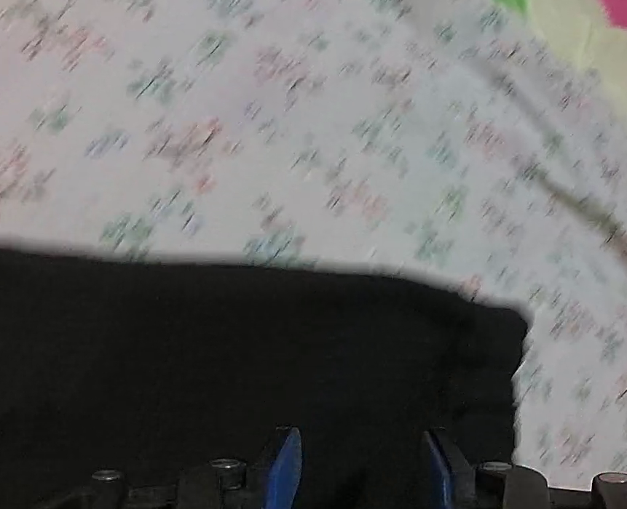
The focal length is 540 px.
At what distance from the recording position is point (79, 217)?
241 millimetres

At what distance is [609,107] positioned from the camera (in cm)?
65.3

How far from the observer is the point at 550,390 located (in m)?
0.343

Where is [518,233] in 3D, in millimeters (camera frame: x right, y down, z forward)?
(159, -19, 402)

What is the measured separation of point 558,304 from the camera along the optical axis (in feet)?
1.287

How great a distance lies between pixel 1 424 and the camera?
0.469ft

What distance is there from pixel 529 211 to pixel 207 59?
0.914 feet

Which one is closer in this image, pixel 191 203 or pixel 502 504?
pixel 502 504

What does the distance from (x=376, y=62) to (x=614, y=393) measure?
331mm

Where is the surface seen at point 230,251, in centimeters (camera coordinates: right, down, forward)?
(-4.2, -0.2, 27.3)

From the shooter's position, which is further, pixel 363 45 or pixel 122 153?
pixel 363 45

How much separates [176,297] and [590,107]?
622mm

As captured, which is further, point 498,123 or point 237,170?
point 498,123

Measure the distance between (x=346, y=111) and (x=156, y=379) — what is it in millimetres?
240

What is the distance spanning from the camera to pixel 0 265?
0.167 metres

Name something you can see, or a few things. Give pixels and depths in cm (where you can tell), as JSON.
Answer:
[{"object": "black pants", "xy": [207, 361]}, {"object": "white floral sheet", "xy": [214, 49], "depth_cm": 32.4}]

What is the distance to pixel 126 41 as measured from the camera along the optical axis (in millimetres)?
295

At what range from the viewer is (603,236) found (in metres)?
0.491
